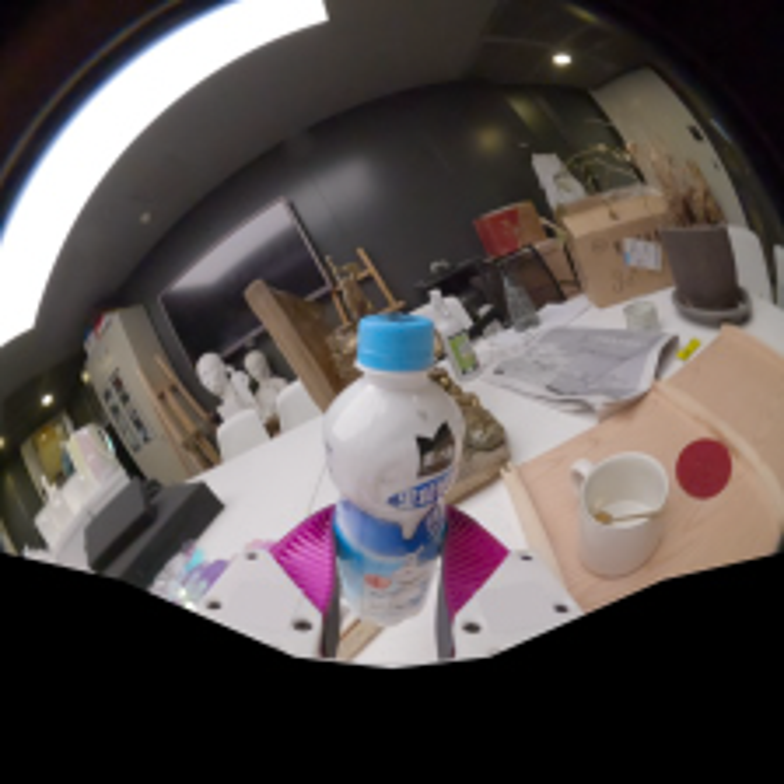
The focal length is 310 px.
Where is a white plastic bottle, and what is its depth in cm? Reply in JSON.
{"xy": [393, 456], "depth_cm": 8.9}
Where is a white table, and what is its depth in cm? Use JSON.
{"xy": [488, 516], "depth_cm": 33.8}
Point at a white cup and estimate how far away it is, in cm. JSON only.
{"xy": [621, 509], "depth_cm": 22.1}
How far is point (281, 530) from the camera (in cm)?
51.5
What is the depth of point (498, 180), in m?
1.978
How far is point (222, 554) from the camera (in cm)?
51.0
